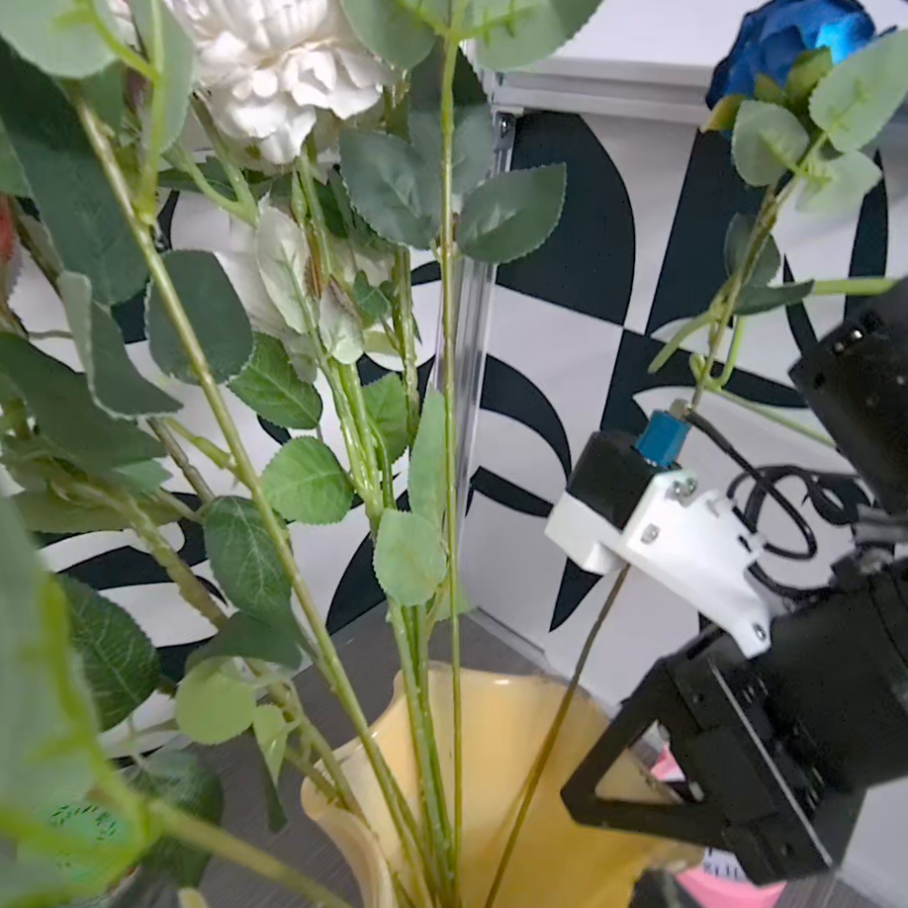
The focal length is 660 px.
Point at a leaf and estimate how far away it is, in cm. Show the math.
Pixel: (507, 219)
Edges: (458, 224), (562, 208)
Apparent size = sqrt((562 - 458)^2 + (224 - 208)^2) = 105 px
Real size: about 3.5 cm
Distance from the camera = focal length * real size / apparent size = 660 * 3.5 / 105 = 22.0 cm
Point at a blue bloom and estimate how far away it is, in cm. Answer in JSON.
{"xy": [804, 21], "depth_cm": 28.8}
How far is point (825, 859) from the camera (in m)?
0.192
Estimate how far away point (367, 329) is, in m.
0.265
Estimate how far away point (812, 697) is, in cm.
20.7
